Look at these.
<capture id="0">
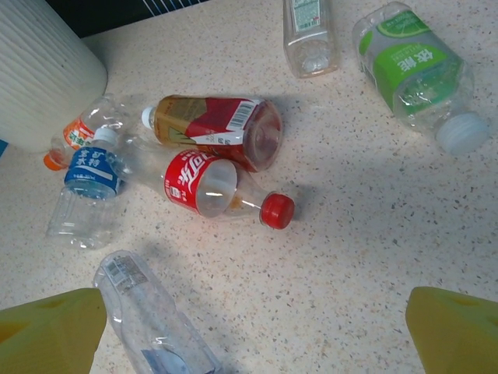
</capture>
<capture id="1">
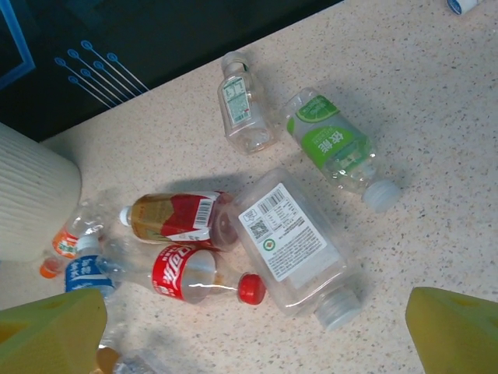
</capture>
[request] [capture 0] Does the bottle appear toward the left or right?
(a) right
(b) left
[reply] a
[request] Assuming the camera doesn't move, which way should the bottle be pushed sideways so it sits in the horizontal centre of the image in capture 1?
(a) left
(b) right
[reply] a
